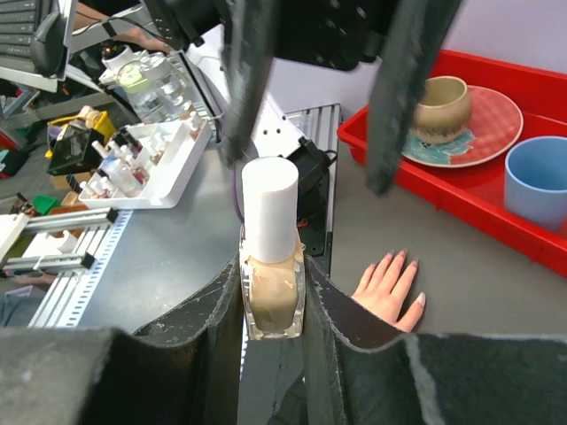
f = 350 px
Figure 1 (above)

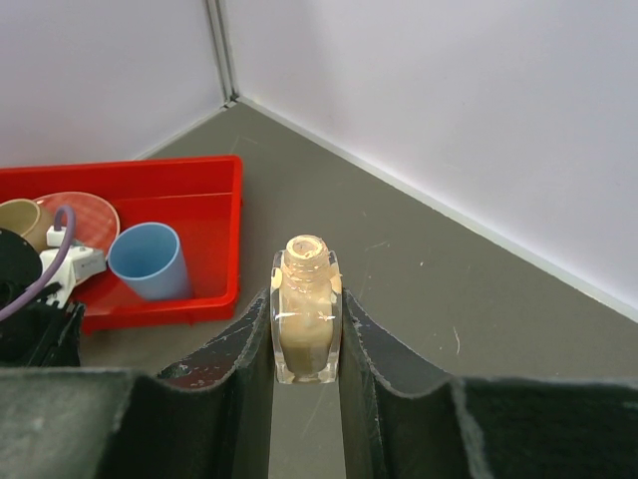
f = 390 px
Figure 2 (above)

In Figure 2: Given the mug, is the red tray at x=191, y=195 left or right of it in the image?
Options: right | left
right
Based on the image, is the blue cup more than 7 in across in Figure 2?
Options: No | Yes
No
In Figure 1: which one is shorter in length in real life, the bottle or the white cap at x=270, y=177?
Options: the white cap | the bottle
the white cap
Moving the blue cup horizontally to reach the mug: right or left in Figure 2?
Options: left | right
left
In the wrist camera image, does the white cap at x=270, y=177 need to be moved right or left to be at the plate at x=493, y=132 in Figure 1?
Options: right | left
right
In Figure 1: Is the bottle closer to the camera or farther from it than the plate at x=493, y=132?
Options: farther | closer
closer
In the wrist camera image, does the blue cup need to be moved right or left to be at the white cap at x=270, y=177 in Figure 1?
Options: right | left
left
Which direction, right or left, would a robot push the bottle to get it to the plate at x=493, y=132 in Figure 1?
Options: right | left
right
